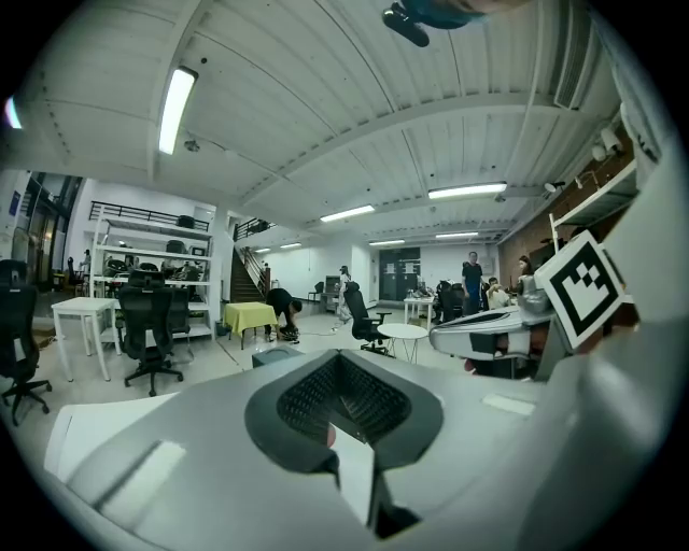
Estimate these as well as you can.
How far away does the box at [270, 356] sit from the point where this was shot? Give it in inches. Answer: 20.1 inches
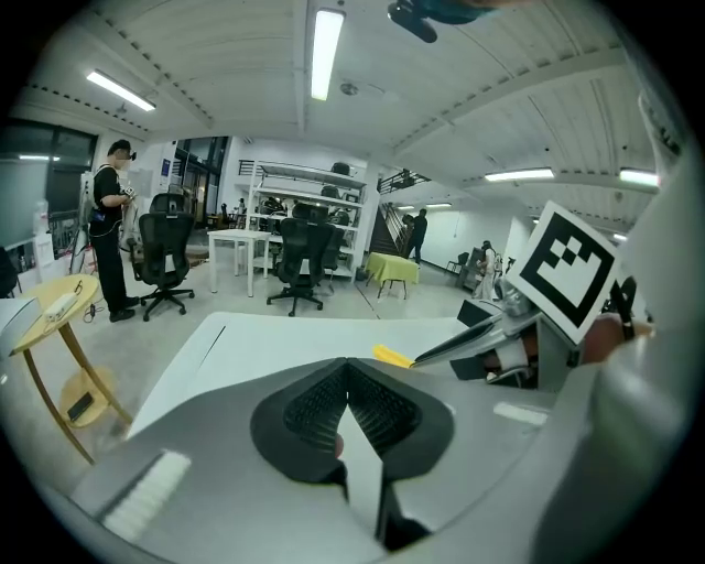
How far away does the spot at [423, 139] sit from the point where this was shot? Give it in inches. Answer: 82.1 inches
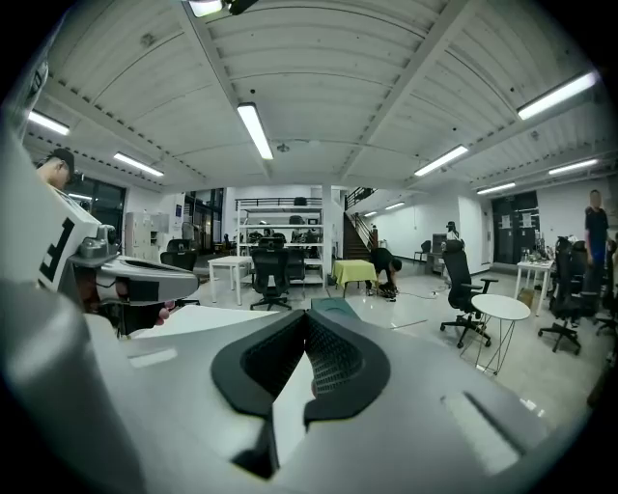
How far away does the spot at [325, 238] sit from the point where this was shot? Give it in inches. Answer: 143.2 inches
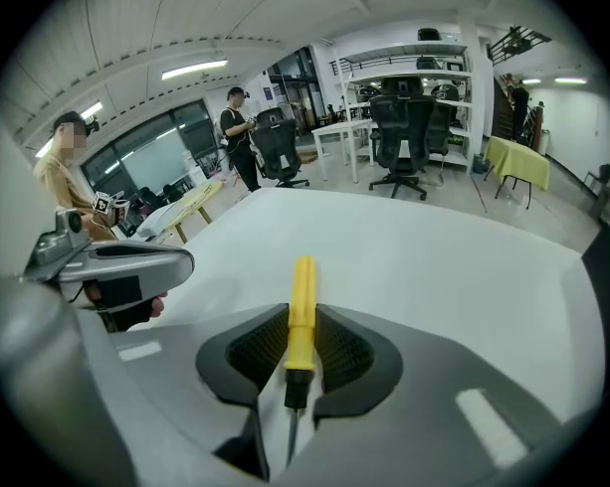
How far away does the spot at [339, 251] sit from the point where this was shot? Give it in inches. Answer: 6.5 inches
